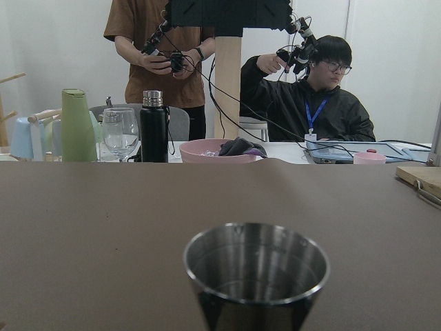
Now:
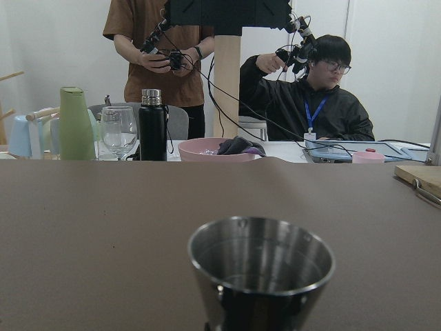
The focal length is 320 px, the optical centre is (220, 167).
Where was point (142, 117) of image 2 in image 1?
[143, 119]
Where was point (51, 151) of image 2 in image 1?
[53, 152]
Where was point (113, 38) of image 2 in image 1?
[114, 39]
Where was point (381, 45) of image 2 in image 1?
[382, 46]
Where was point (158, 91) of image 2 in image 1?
[159, 92]
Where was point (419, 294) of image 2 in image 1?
[421, 295]
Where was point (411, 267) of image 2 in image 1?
[412, 268]
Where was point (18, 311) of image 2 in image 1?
[21, 313]
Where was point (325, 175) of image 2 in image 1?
[326, 176]
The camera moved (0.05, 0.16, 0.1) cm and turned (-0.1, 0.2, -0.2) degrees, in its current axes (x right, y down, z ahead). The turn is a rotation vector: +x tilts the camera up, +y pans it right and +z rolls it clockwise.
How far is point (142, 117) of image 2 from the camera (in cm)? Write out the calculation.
In image 1: (143, 119)
Lens distortion: small
Without the rotation = (143, 119) rotated by (0.1, -0.2, 0.2) degrees = (142, 118)
Disparity in y = 118 - 117 = 1 px, too small to triangulate
Estimated depth ≈ 80.4 cm
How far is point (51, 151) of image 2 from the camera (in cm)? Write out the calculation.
In image 1: (53, 152)
Lens distortion: small
Without the rotation = (53, 152) rotated by (0.1, -0.2, 0.2) degrees = (52, 151)
Disparity in x = 52 - 51 = 1 px, too small to triangulate
Estimated depth ≈ 75.4 cm
